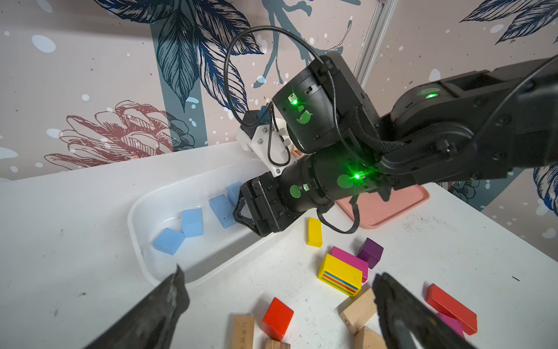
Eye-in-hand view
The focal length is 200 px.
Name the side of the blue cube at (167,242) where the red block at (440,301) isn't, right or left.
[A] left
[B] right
[A] left
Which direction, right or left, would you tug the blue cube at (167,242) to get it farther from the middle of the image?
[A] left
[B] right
[A] left
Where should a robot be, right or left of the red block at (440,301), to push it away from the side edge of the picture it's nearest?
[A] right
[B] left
[A] right
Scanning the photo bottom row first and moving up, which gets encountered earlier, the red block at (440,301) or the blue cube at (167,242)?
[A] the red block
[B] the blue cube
[A] the red block
